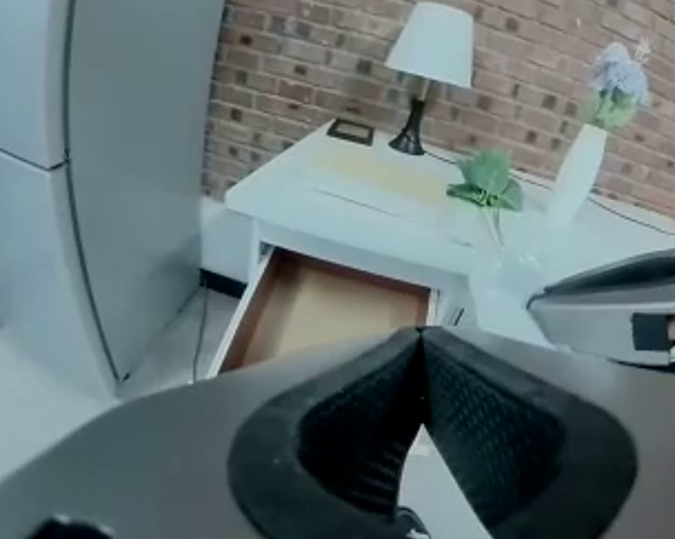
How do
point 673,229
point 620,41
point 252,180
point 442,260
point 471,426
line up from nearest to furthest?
point 471,426 → point 442,260 → point 252,180 → point 620,41 → point 673,229

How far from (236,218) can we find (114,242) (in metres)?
0.470

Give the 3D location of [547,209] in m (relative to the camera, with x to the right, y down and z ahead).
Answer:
(0.466, -0.115, 0.649)

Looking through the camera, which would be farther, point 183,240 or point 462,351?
point 183,240

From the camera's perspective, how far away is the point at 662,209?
0.861 m

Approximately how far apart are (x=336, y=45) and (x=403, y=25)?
19.9cm

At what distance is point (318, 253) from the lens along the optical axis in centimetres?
53.6

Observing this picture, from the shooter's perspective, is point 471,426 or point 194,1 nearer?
point 471,426

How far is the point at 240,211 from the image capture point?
0.453 meters

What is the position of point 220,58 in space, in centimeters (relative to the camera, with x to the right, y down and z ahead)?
(-38.6, -61.3, 88.7)

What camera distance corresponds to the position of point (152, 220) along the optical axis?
2.895 feet

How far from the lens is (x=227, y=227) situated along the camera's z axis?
1.201 metres

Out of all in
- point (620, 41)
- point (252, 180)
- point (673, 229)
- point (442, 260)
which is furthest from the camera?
point (673, 229)

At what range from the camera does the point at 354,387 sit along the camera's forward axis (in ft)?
0.278

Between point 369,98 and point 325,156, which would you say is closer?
point 325,156

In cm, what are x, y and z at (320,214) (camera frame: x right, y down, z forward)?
(-2.4, -7.7, 47.2)

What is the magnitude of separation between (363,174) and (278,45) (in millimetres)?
629

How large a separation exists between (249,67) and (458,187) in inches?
28.90

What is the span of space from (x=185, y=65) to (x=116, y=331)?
70.7 centimetres

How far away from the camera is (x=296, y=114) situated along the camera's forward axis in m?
0.943

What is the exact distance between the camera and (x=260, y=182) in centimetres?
50.2

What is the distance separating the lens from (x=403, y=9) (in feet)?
2.318

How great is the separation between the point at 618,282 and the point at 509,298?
66mm
